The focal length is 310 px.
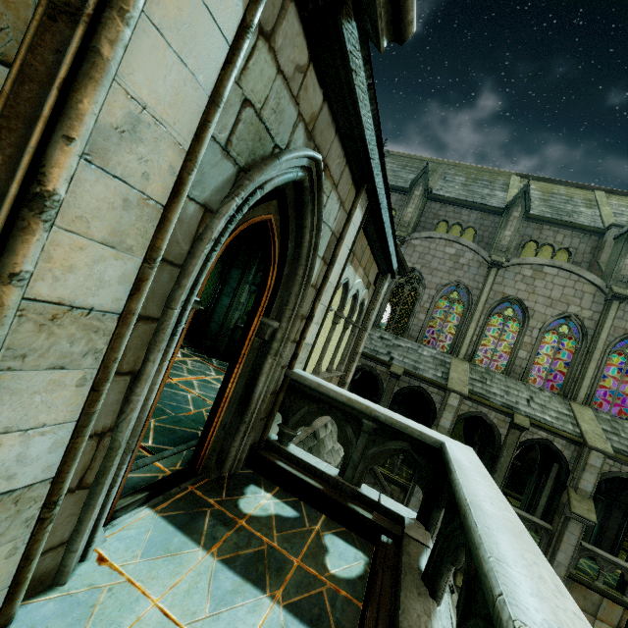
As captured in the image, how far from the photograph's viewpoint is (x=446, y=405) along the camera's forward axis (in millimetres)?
15664

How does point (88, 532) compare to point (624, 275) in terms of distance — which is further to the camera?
point (624, 275)

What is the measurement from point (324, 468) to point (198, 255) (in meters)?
3.09

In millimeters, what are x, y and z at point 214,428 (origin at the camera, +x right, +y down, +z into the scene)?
(-1049, 1205, 3309)

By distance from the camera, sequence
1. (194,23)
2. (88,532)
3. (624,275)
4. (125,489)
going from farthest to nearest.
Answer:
(624,275)
(125,489)
(88,532)
(194,23)

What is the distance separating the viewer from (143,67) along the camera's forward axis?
1271mm

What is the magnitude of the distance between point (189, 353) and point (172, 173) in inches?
316

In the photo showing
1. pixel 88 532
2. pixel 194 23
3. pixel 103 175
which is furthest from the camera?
pixel 88 532

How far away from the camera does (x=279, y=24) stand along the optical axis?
1.91 metres

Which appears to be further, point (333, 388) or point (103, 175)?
point (333, 388)

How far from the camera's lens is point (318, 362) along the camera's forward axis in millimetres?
5961

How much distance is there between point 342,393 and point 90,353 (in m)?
2.81

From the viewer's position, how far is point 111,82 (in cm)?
117

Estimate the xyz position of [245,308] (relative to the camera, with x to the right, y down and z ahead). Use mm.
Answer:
(-2129, -169, 9805)

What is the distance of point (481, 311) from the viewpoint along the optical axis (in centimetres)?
1850

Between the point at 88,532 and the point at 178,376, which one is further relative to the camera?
the point at 178,376

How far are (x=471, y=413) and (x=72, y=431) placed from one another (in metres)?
17.5

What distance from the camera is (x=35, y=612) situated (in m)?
1.66

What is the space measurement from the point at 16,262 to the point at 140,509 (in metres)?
2.36

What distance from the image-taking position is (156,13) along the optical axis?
49.0 inches

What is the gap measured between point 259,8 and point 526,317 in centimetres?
2083

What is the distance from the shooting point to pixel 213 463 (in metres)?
3.44

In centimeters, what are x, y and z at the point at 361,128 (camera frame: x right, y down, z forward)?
(48, -186, 314)
